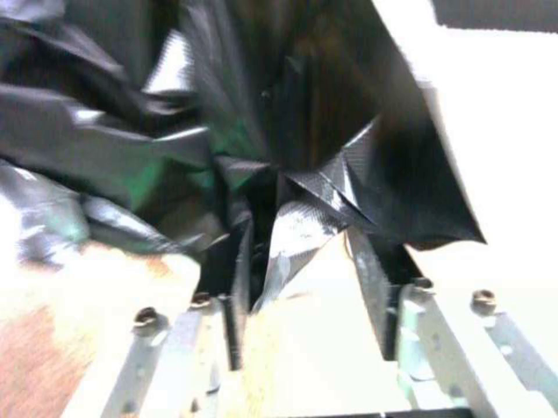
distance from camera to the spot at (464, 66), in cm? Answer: 48.4 cm.
